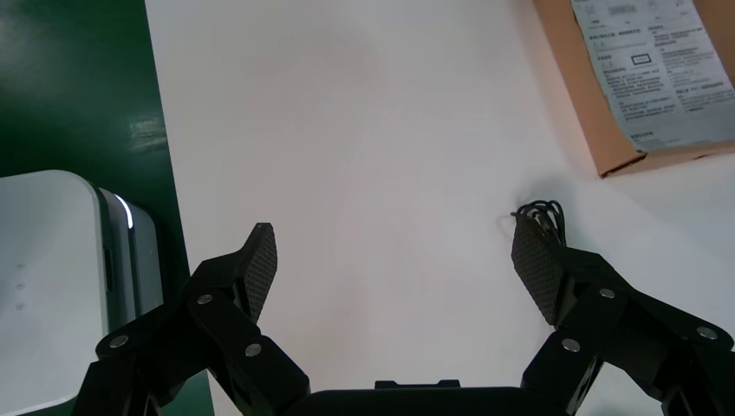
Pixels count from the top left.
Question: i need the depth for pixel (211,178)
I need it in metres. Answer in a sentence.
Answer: The depth is 0.312 m.

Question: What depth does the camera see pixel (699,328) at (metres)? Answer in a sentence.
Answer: It's roughly 0.088 m from the lens.

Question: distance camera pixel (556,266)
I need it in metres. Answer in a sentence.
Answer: It's roughly 0.116 m from the lens.

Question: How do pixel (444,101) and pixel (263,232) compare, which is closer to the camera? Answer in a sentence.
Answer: I'd say pixel (263,232).

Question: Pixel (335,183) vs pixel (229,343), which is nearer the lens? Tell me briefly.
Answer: Looks like pixel (229,343).

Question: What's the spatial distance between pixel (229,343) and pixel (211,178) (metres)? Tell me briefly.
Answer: 0.257 m

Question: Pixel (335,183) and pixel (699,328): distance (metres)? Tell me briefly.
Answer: Roughly 0.255 m.

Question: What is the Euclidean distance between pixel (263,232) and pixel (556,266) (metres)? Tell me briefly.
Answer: Around 0.097 m, point to point.

